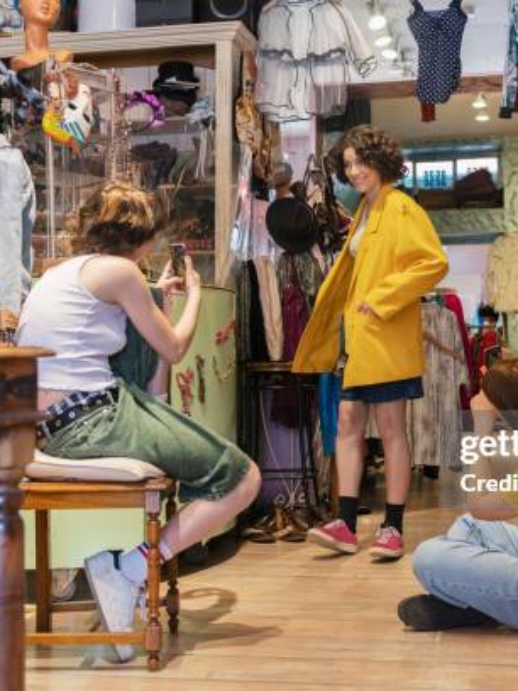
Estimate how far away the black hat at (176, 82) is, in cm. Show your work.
Edges: (183, 60), (183, 108)
True size: about 21.0 cm
Apparent size = 108 - 60 = 48 px
Focal length: about 960 px
Distance from the camera = focal length * true size / apparent size = 960 * 21.0 / 48 = 420.0 cm
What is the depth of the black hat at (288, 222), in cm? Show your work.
Edges: (292, 195), (292, 255)
True size: about 26.1 cm
Apparent size = 255 - 195 = 60 px
Distance from the camera = focal length * true size / apparent size = 960 * 26.1 / 60 = 417.6 cm
